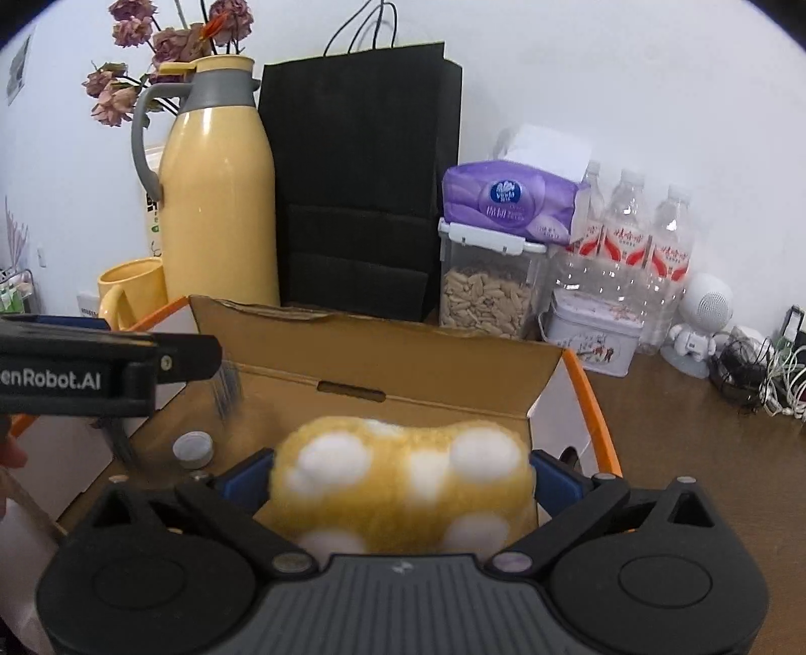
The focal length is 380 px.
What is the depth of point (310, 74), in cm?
34.3
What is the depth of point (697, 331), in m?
0.38
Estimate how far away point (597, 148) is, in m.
0.37
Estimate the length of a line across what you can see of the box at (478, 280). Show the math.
Physical size ≈ 10.4 cm
Endpoints: (442, 272), (538, 293)
Apparent size = √((538 − 442)² + (293 − 272)²) = 98 px
